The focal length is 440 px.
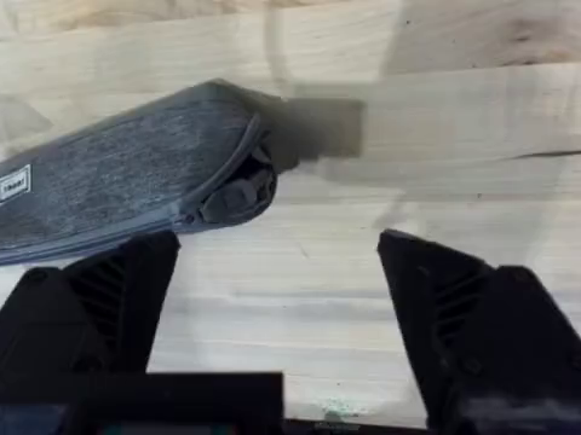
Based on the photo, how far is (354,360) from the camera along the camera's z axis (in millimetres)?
402

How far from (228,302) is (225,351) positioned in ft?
0.197

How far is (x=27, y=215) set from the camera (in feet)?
0.931

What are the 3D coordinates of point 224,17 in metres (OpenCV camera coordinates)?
(-0.042, -0.129, 0.280)

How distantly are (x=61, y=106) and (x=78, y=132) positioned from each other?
30mm

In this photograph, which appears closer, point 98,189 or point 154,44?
point 98,189

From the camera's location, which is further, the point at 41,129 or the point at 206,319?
the point at 206,319

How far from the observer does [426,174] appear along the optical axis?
31.0 cm

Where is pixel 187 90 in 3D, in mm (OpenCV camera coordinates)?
(-71, -87, 299)

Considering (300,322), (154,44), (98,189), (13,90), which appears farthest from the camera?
(300,322)

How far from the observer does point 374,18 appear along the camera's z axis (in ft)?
0.881

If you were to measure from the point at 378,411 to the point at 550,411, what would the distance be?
35.7 centimetres

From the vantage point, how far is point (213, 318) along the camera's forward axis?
0.404 metres

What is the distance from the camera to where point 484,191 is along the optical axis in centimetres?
30.9

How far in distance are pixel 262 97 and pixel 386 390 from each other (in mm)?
289

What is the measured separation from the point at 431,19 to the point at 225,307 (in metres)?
0.277

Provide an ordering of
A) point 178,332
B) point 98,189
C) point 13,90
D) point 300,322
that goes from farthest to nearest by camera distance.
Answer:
1. point 178,332
2. point 300,322
3. point 13,90
4. point 98,189

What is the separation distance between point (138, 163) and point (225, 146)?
56mm

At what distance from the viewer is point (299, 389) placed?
431mm

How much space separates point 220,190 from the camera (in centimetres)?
25.1

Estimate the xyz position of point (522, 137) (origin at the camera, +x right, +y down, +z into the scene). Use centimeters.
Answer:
(14.9, -5.2, 28.8)

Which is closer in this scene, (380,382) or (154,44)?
(154,44)

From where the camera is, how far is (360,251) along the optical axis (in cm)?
34.8
